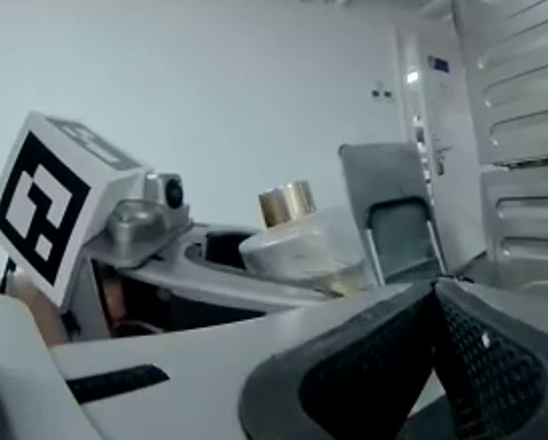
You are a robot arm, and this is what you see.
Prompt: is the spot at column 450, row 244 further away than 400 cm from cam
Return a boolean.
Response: false

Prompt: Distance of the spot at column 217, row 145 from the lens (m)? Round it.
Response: 1.82 m

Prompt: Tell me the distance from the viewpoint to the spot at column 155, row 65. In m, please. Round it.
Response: 1.72 m

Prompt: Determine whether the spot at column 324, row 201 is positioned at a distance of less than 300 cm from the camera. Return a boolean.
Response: true

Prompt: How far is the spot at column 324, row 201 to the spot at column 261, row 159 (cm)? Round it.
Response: 46 cm

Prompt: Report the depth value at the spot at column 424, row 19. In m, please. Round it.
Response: 2.05 m

